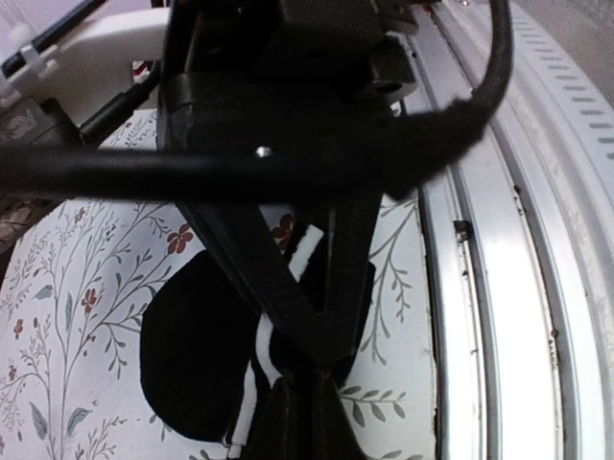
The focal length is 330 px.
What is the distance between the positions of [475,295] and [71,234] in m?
0.26

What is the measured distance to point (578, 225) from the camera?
10.2 centimetres

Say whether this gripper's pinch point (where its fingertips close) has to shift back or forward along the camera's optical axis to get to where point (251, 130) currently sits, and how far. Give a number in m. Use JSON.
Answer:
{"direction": "back", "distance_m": 0.019}

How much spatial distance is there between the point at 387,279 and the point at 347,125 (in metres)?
0.06

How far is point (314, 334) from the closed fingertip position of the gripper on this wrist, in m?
0.02

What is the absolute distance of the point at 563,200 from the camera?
109 millimetres

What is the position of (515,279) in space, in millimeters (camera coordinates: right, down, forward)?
(79, 20, 103)

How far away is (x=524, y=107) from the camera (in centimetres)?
14.1

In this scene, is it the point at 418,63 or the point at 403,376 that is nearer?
the point at 403,376

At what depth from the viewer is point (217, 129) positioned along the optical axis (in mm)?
71

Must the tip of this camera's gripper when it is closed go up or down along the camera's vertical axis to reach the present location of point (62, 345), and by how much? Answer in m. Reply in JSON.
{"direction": "down", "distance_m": 0.021}

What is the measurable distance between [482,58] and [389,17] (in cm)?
14.9

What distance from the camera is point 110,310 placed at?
0.15 metres

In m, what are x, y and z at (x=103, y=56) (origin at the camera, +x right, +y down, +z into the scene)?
(-0.053, -0.045, 0.068)

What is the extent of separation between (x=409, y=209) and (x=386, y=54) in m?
0.07

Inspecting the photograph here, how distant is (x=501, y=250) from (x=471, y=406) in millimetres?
60

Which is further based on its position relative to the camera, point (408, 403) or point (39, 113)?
point (408, 403)

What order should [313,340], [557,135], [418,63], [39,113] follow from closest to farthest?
[39,113], [313,340], [557,135], [418,63]

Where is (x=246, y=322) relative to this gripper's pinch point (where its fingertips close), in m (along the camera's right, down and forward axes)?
(-0.020, -0.018, 0.015)

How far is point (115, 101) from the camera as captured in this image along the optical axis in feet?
0.27

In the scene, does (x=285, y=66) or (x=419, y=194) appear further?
(x=419, y=194)

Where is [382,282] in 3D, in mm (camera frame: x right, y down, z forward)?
(30, 22, 121)

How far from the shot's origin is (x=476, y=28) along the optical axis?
191 millimetres

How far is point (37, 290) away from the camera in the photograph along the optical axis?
7.41 inches

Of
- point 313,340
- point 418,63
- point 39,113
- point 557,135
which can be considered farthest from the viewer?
point 418,63

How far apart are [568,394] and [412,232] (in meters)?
0.09

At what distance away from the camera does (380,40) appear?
69mm
